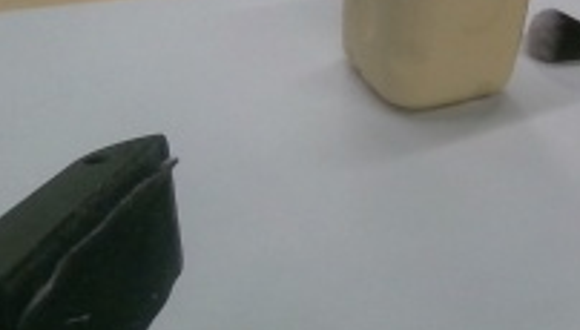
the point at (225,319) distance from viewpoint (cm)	22.5
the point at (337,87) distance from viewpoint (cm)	34.6
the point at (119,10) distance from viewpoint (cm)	42.3
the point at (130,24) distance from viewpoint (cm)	40.6
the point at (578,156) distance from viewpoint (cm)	29.3
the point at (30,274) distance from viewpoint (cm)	6.6
